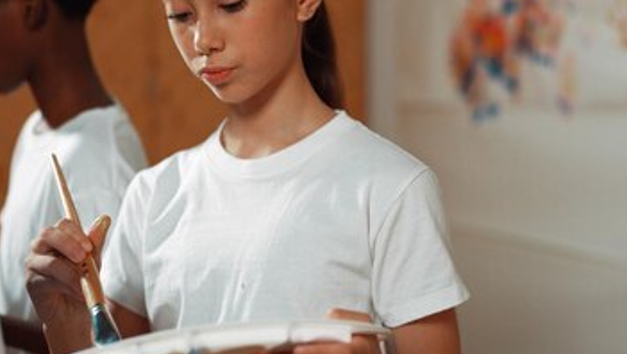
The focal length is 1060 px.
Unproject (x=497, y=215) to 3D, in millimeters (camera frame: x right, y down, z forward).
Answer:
(538, 112, 3107)

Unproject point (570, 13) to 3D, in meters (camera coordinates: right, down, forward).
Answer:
(0.68, -0.43, 2.79)

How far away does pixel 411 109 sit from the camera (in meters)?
3.54

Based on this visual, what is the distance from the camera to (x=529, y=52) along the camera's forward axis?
2.97 meters

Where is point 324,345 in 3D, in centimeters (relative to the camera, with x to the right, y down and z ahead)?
(1, 12, 75)

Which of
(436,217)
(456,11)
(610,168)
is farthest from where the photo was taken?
(456,11)

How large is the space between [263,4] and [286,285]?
0.25m

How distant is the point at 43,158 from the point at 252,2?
530mm

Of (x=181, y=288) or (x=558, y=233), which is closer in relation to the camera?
(x=181, y=288)

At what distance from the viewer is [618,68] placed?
2.59 metres

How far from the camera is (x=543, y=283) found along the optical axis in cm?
289

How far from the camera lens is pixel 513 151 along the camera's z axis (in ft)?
9.95

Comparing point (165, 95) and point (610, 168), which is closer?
point (610, 168)

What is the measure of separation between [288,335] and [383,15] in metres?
3.03

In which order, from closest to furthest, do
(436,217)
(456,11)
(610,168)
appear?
(436,217) < (610,168) < (456,11)

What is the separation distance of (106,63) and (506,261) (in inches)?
53.6

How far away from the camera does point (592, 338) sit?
268cm

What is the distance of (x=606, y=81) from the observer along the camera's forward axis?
8.68 feet

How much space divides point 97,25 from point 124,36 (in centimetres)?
10

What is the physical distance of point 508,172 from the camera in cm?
305

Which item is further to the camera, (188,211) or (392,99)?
(392,99)

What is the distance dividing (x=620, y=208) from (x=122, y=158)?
164 cm

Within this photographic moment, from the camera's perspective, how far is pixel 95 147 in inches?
50.8
